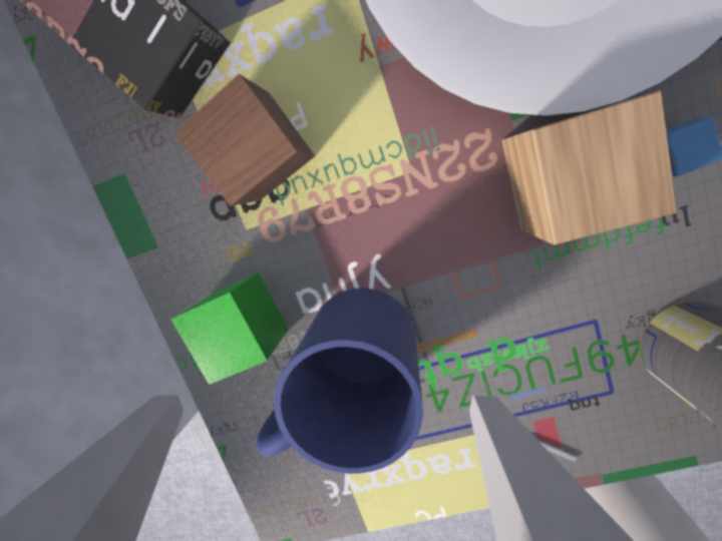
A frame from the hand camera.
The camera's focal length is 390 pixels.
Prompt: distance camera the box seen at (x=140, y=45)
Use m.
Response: Approximately 0.195 m

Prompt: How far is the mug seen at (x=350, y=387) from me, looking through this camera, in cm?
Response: Approximately 25.4 cm

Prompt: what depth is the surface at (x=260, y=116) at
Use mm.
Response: Approximately 187 mm

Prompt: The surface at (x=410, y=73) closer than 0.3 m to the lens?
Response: Yes

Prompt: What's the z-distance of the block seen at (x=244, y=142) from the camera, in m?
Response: Approximately 0.191 m

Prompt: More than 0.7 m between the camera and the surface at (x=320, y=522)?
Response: No

